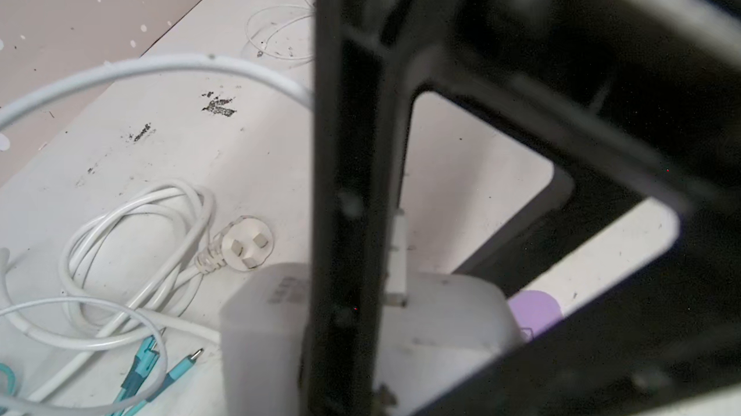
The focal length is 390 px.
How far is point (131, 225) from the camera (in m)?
0.340
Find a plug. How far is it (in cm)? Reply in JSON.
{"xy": [247, 240], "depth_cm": 26.5}
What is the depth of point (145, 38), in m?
0.593
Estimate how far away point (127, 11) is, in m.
0.566
